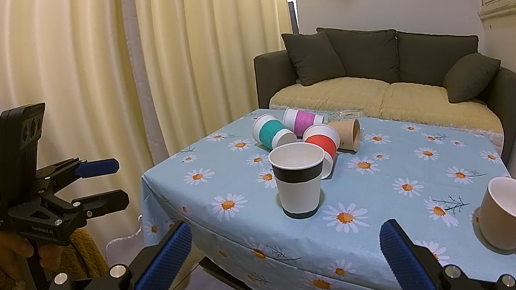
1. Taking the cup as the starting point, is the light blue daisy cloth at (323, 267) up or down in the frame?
down
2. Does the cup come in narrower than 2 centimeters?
No
